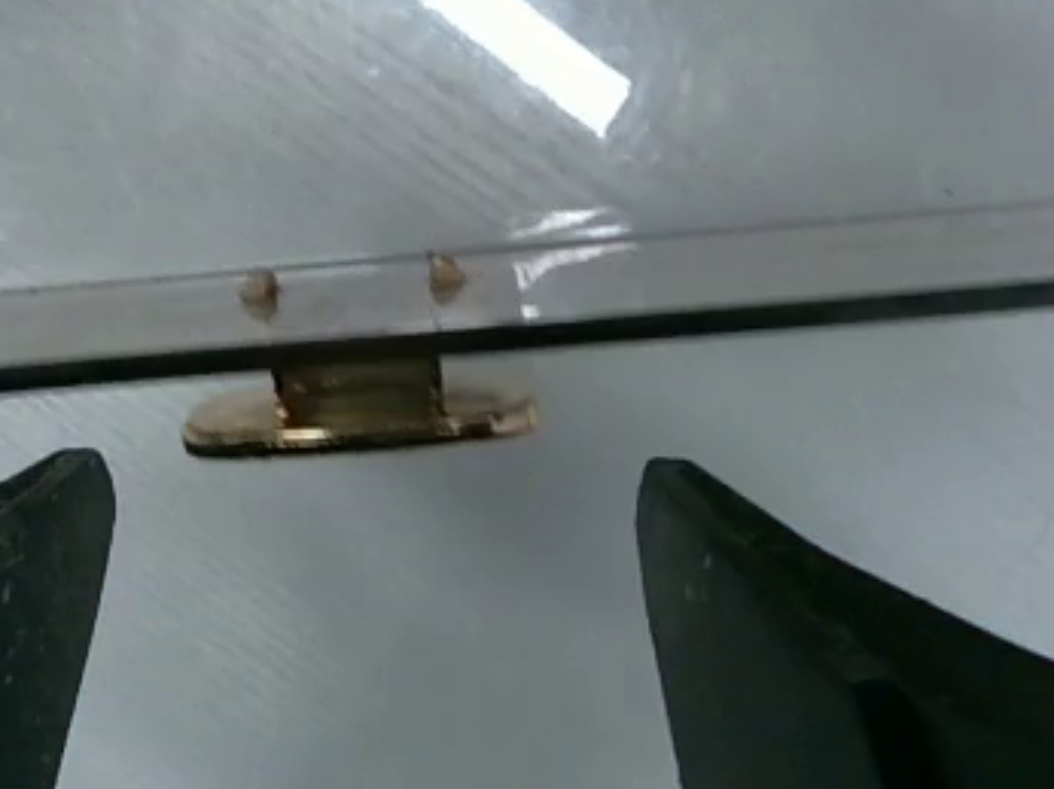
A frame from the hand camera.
Tell me how long the gold handle is, end to end.
(1) 10.1 cm (2) 6.6 cm
Answer: (2)
Estimate the gold handle's real width, not how big it looks in the image.
Answer: 1.8 cm
